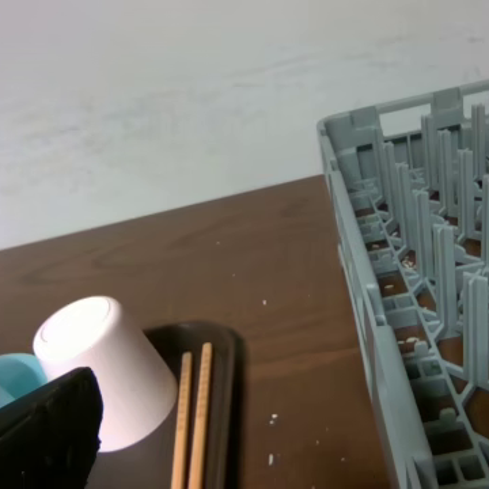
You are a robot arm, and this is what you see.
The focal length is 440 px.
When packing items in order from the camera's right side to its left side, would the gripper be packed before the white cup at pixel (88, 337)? yes
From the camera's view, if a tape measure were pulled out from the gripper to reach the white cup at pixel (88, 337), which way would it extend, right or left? left
